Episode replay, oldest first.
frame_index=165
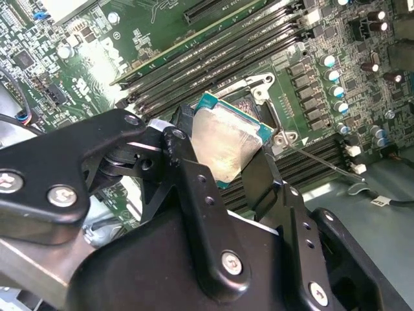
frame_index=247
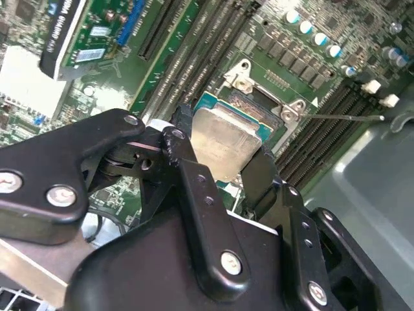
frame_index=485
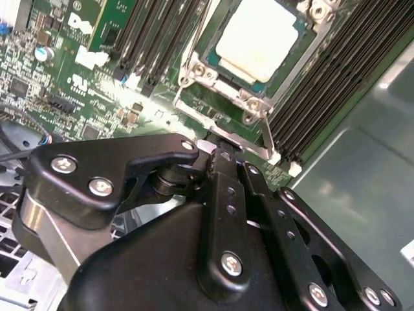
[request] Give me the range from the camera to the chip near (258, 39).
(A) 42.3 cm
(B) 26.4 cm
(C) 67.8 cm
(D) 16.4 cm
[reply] D
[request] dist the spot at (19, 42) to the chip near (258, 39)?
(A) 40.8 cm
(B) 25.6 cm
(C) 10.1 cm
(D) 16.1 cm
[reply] D
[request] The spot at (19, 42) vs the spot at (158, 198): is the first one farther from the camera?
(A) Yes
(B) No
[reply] A
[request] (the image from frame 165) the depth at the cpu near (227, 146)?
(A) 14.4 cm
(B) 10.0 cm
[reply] A
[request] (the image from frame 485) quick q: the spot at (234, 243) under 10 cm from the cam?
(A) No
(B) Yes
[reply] B
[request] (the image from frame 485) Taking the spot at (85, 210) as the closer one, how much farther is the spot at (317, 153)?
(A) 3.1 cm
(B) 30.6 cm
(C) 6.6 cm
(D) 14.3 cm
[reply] D
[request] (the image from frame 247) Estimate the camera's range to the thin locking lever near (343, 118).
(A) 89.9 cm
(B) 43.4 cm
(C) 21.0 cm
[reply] C
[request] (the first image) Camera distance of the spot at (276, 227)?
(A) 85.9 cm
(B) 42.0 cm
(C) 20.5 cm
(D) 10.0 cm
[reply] D
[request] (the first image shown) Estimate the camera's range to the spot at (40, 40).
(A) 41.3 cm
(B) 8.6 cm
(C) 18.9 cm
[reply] C
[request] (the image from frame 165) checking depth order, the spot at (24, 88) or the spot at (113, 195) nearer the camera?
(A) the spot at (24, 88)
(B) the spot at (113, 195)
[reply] A
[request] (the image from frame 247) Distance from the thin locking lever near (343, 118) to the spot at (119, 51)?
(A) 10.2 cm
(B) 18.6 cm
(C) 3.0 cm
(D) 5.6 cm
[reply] B
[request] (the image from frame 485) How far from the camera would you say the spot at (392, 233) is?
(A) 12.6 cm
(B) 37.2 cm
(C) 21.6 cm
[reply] A
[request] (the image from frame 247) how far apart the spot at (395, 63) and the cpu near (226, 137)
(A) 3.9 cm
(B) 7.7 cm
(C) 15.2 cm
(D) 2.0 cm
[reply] C
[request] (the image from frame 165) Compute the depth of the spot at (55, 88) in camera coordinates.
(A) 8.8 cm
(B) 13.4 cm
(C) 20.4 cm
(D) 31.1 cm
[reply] C
